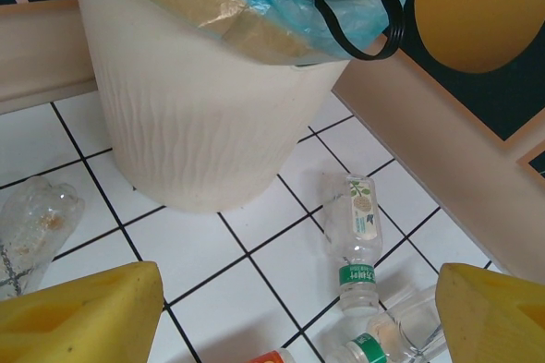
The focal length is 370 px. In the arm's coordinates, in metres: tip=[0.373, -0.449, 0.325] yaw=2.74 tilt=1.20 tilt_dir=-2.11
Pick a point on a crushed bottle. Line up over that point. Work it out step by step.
Crushed bottle: pixel (42, 213)
Spot straight below the gripper: below the image
Gap right in the image ≈ -0.175 m
Gap up in the image ≈ 0.158 m
Image right, in the arm's axes = (cos(yaw), sin(yaw)) = (cos(2.74), sin(2.74)) = (-0.920, 0.391)
Image up, in the arm's axes = (-sin(yaw), cos(yaw)) = (-0.391, -0.920)
Move = gap right · image right + gap up · image up = -0.175 · (-0.920, 0.391) + 0.158 · (-0.391, -0.920) = (0.099, -0.214) m
Goal = tip + move = (0.373, -0.449) + (0.099, -0.214) = (0.472, -0.663) m
Length of the move = √(0.099² + (-0.214)²) = 0.236 m
Lined up before the move (within 0.02 m)? 0.236 ≥ 0.02, so no
